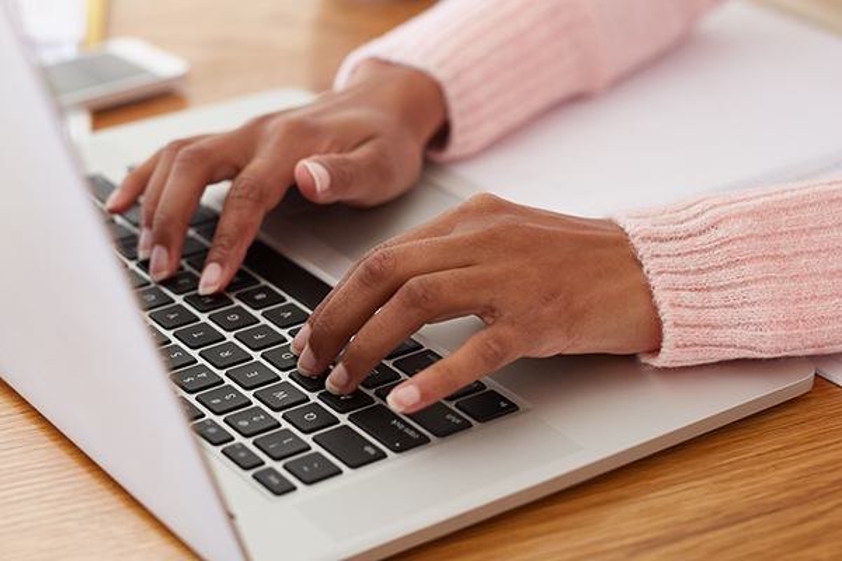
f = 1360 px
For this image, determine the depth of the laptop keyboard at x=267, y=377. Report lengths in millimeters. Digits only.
723

